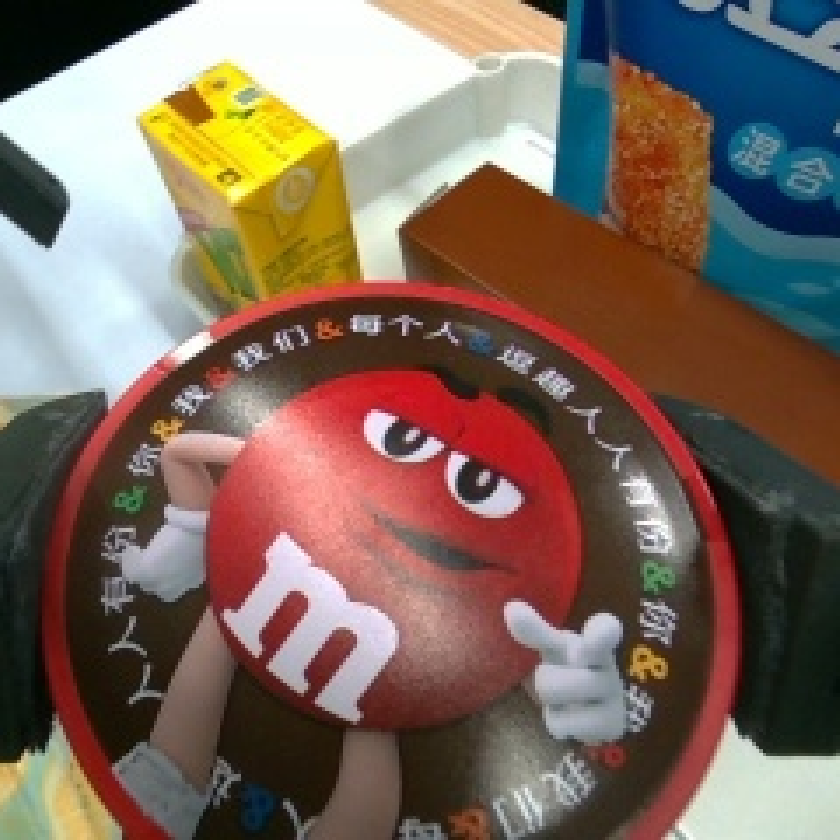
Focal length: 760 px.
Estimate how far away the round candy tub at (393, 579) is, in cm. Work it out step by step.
Real size ≈ 6.7 cm
Edge pixels: (50, 560), (729, 560)
Size in the image = 729 - 50 = 679 px
Distance = focal length * real size / size in the image = 760 * 6.7 / 679 = 7.5 cm
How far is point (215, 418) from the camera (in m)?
0.08
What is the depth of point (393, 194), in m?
0.37
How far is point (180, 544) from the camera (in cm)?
7.6
